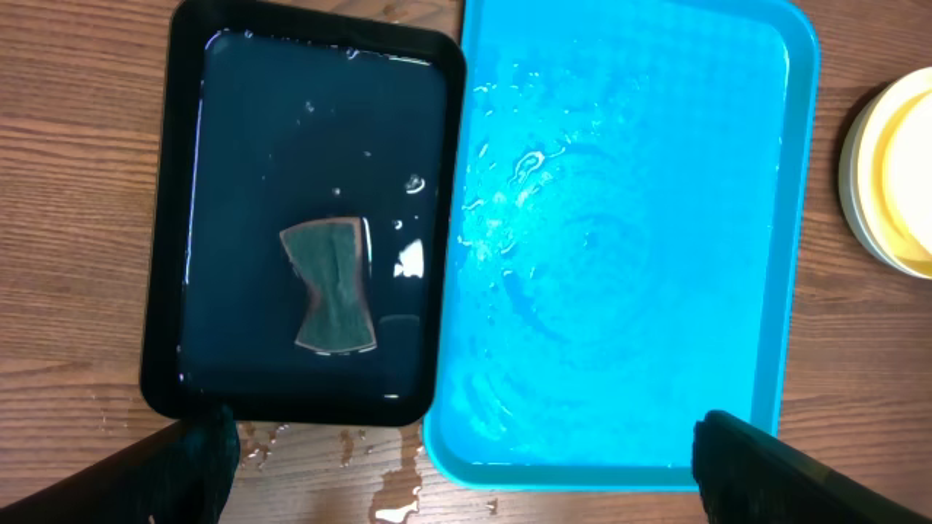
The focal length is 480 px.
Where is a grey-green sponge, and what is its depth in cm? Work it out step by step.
Pixel: (334, 284)
Opposite edges: (321, 220), (333, 352)
Size in the image = √((333 - 321)² + (352 - 220)²) = 133 px
Physical size ≈ 9.1 cm
Distance from the camera = focal length · physical size / size in the image = 480 · 9.1 / 133 = 32.8 cm
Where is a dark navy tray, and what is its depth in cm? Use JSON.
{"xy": [305, 101], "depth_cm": 33.5}
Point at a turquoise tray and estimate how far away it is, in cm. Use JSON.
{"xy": [626, 232], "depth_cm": 38.6}
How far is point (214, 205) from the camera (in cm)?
32.8
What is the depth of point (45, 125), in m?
0.311
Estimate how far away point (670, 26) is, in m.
0.388
